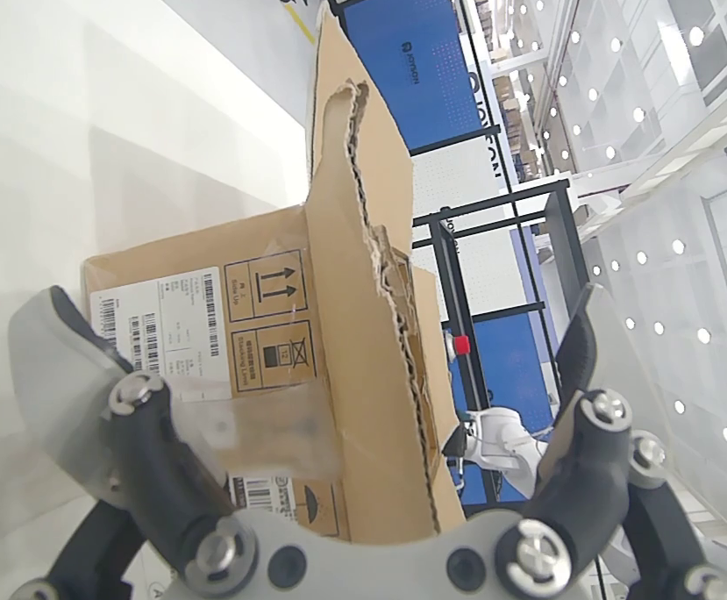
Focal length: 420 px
**What's the distance to the spot at (262, 121) from the camera position?**
Roughly 55.2 cm.

**Would you say the spot at (439, 149) lies more than 200 cm from where the camera is? Reply YES or NO.**
YES.

**Could you estimate how far the spot at (295, 153) is from the camera?**
Roughly 64.6 cm.

